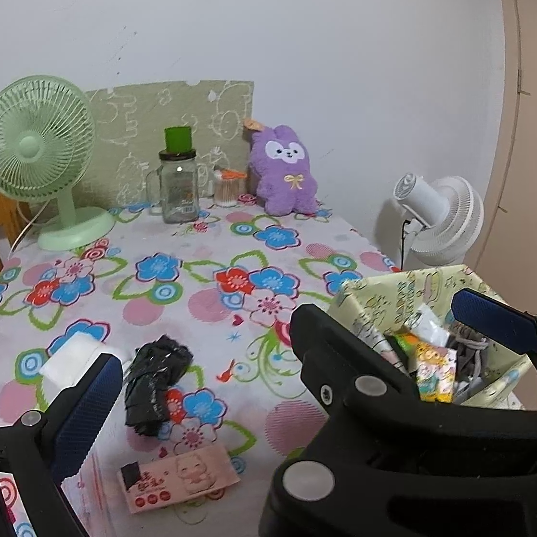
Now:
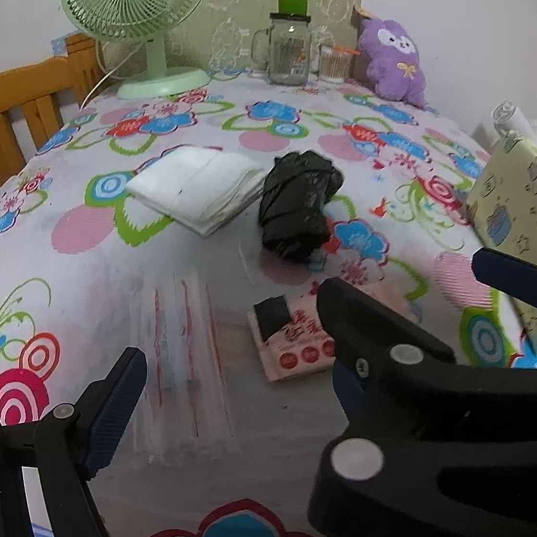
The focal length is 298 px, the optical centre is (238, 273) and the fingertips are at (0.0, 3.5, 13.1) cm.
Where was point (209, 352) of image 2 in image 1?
[95, 497]
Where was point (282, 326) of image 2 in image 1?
[136, 482]
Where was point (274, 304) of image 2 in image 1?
[132, 467]
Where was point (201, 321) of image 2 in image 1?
[89, 479]
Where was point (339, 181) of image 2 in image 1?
[186, 361]
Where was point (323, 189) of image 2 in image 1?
[164, 382]
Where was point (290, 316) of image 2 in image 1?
[140, 475]
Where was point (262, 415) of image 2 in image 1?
[129, 531]
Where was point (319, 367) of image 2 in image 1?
[159, 506]
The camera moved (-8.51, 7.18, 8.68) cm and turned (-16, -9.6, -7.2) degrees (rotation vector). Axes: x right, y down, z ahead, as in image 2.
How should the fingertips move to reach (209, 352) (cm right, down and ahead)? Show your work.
Match in image 1: (95, 497)
Lens distortion: too large to triangulate
Depth ≈ 14.5 cm
Right of the camera ≈ -1.4 cm
Down from the camera ≈ 4.0 cm
Offset = (right, down, depth) − fingertips = (-1.4, 4.0, 14.5) − (0.0, 3.5, 13.1) = (-1.4, 0.5, 1.4) cm
Between the fingers? maybe
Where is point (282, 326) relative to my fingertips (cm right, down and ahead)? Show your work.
Match in image 1: (136, 482)
Lens distortion: too large to triangulate
Depth ≈ 14.7 cm
Right of the camera = (x − centre x) × depth ÷ focal length = (282 − 238) × 14.7 ÷ 298 = 2.2 cm
Down from the camera = (y − centre y) × depth ÷ focal length = (326 − 273) × 14.7 ÷ 298 = 2.6 cm
Offset = (right, down, depth) − fingertips = (2.2, 2.6, 14.7) − (0.0, 3.5, 13.1) = (2.2, -0.9, 1.6) cm
Between the fingers? no
